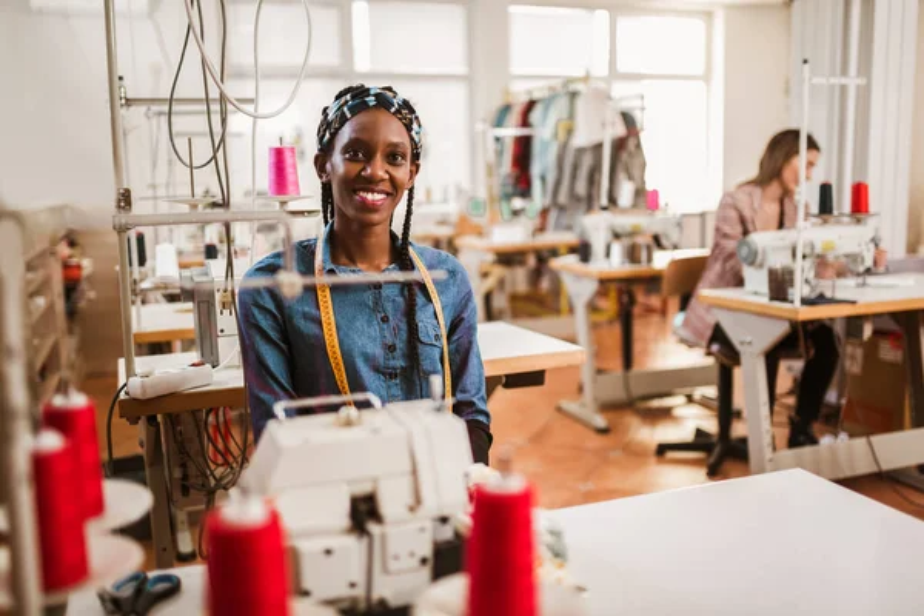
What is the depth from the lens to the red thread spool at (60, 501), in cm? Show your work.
Opposite edges: (52, 429), (66, 591)
Real size across the view ≈ 12.8 cm
Apparent size = sqrt((66 - 52)^2 + (591 - 429)^2) = 163 px
Focal length ≈ 820 px
Distance from the camera = focal length * real size / apparent size = 820 * 12.8 / 163 = 64.4 cm
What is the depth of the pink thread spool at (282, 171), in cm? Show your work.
Opposite edges: (283, 145), (284, 197)
Real size across the view ≈ 16.1 cm
Apparent size = sqrt((284 - 283)^2 + (197 - 145)^2) = 52 px
Distance from the camera = focal length * real size / apparent size = 820 * 16.1 / 52 = 253.9 cm
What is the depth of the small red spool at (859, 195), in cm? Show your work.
Opposite edges: (860, 180), (859, 214)
Real size across the view ≈ 12.3 cm
Apparent size = sqrt((860 - 859)^2 + (214 - 180)^2) = 34 px
Distance from the camera = focal length * real size / apparent size = 820 * 12.3 / 34 = 296.6 cm
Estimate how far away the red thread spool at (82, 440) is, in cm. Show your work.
Opposite edges: (70, 391), (86, 518)
Real size across the view ≈ 11.5 cm
Apparent size = sqrt((86 - 70)^2 + (518 - 391)^2) = 128 px
Distance from the camera = focal length * real size / apparent size = 820 * 11.5 / 128 = 73.7 cm
